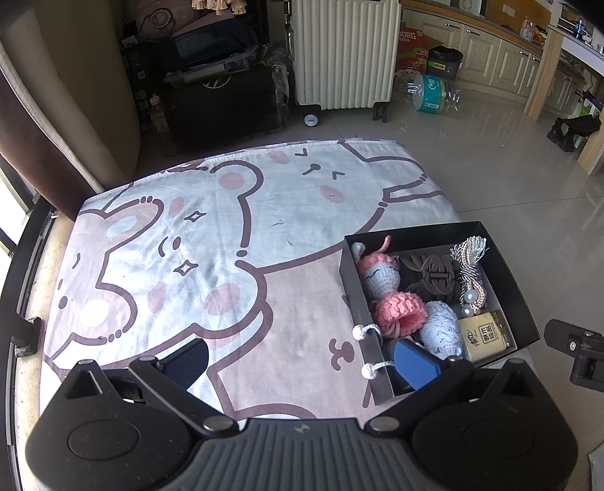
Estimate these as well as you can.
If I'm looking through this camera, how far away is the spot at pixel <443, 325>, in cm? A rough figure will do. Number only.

27

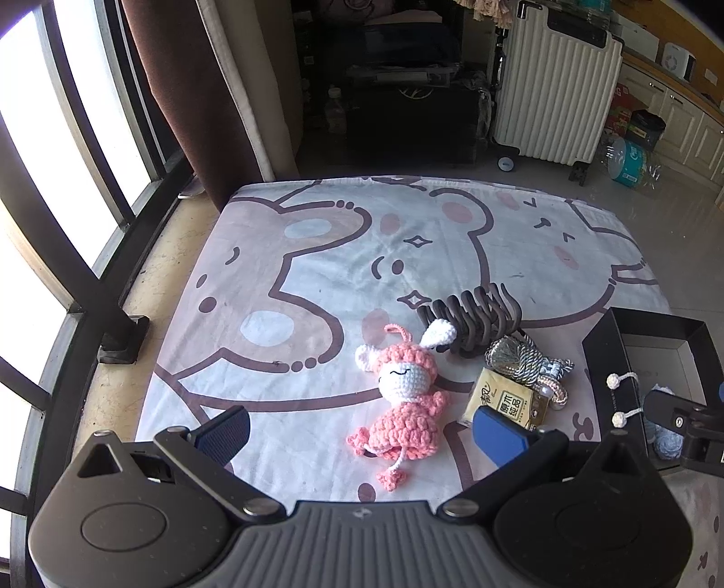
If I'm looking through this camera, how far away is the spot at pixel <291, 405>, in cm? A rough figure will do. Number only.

31

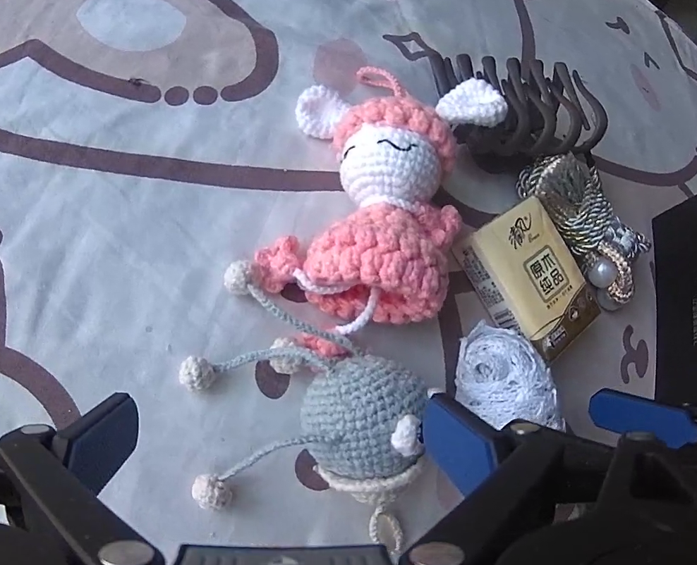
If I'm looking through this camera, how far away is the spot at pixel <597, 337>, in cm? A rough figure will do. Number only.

28

